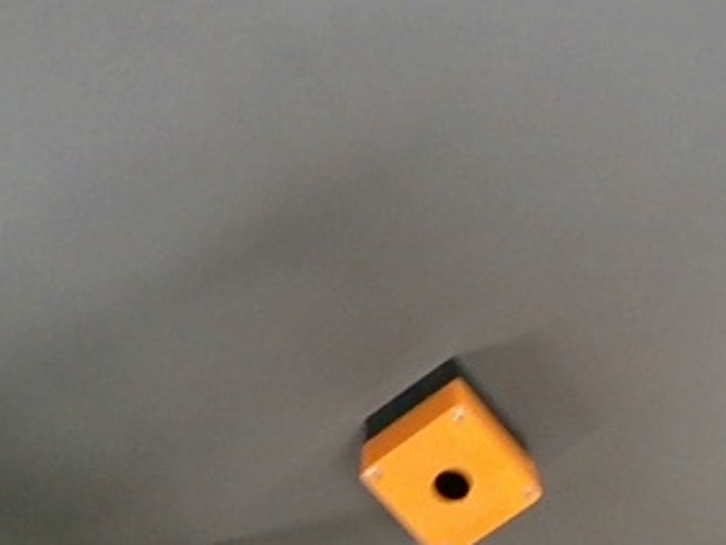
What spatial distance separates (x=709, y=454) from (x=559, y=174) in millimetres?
212

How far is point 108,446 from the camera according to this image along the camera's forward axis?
62.3 cm

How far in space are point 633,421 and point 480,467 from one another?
0.12m

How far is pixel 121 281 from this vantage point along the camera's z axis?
0.58m

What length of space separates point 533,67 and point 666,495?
11.45 inches

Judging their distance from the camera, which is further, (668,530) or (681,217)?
(668,530)

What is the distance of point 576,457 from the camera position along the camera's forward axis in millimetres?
617

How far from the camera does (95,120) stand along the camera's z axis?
552 mm

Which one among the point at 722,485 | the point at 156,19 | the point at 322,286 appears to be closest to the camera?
the point at 156,19

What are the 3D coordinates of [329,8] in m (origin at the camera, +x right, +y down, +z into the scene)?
(-0.017, -0.141, 0.526)

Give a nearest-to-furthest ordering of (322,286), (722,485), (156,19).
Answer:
(156,19)
(322,286)
(722,485)

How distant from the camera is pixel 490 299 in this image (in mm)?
581

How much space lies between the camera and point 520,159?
551 millimetres

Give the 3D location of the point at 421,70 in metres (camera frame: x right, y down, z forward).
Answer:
(0.033, -0.111, 0.536)

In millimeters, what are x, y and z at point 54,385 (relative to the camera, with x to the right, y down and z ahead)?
(-183, 68, 609)

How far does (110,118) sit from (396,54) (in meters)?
0.16

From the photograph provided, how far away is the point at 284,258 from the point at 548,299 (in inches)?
6.19

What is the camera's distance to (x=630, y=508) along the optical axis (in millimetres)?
629

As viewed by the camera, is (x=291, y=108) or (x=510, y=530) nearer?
(x=291, y=108)

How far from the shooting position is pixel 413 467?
552mm

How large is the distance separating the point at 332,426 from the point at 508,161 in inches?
7.72

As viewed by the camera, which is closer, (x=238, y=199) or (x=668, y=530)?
(x=238, y=199)

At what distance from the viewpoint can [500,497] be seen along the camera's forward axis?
559 mm
